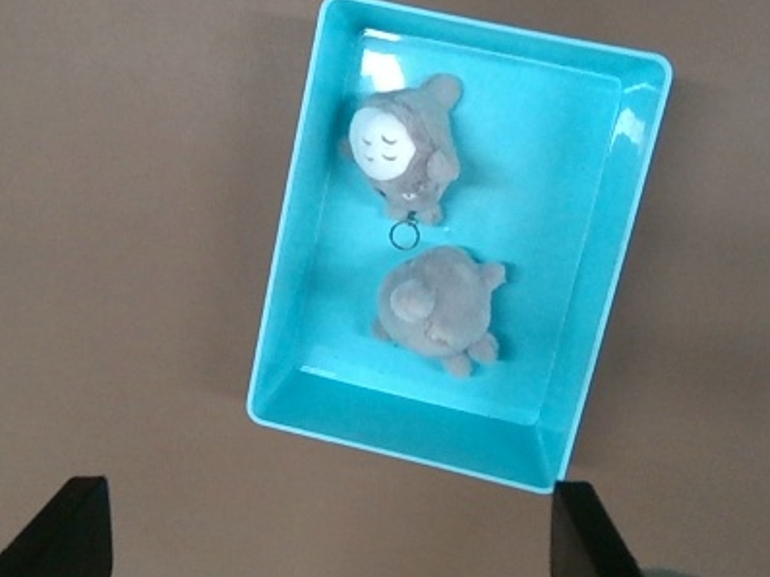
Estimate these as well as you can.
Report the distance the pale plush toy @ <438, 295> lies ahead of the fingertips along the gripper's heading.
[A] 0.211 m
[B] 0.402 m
B
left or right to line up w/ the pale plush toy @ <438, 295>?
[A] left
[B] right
B
